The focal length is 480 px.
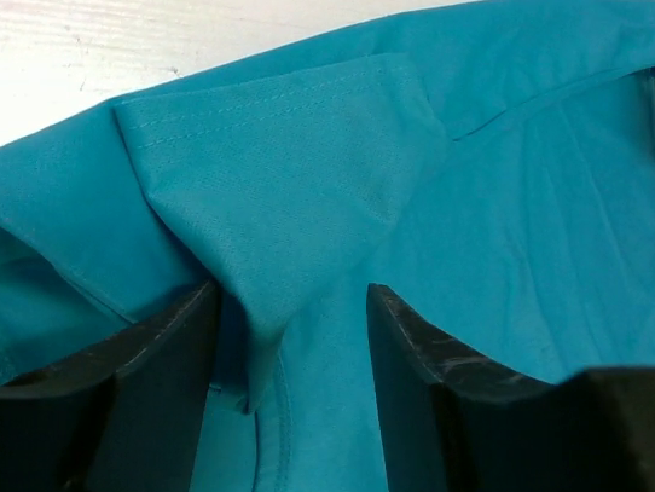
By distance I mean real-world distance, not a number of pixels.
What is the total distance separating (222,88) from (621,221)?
38.3cm

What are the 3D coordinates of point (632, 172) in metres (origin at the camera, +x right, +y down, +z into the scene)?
(0.274, -0.066, 0.432)

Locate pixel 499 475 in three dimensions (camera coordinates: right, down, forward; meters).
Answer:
(0.020, 0.027, 0.057)

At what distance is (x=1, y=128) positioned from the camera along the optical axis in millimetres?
138

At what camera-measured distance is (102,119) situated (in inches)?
5.81

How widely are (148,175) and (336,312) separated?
0.10 meters

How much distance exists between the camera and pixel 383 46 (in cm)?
22.7

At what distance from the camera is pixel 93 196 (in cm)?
14.0

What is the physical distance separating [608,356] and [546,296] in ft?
0.38

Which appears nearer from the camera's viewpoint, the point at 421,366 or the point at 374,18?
the point at 421,366

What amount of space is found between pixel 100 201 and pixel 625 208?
0.43 metres

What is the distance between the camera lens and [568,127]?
0.36 m

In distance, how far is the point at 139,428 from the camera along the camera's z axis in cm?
8.4

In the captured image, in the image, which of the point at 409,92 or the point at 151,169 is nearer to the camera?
the point at 151,169

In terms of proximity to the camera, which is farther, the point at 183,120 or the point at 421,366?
the point at 183,120

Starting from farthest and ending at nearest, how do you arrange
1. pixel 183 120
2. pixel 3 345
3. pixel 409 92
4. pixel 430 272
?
1. pixel 430 272
2. pixel 409 92
3. pixel 183 120
4. pixel 3 345

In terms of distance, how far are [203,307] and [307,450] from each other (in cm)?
10.4

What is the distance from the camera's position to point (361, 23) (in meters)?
0.22

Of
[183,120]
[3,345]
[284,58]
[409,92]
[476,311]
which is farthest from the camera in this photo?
[476,311]

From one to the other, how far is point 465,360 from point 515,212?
24.4cm

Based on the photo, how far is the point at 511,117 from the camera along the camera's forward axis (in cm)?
29.9

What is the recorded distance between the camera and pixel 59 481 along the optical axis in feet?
0.20

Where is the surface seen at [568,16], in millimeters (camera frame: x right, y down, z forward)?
(173, -165, 343)
